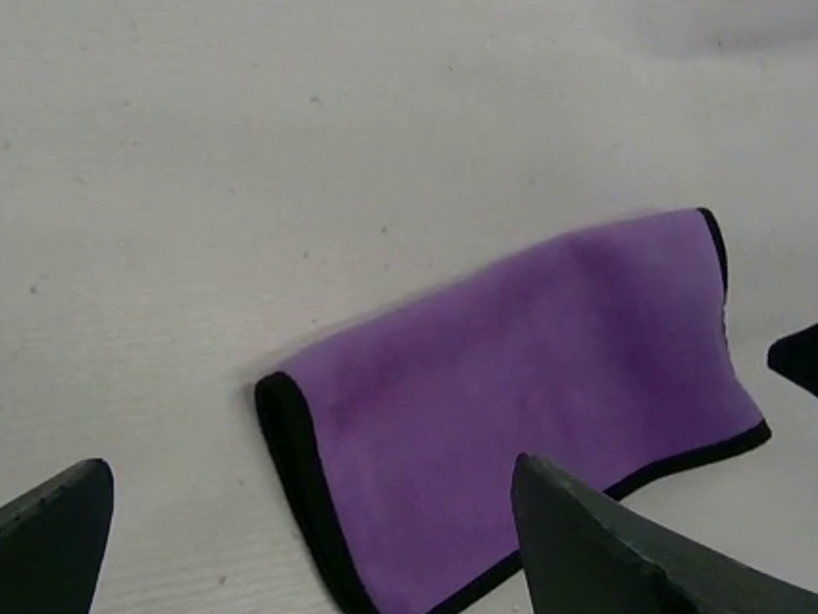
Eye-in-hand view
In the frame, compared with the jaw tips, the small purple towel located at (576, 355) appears higher.
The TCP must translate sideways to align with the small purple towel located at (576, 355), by 0.127 m right.
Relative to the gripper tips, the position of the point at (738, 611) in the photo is lower.
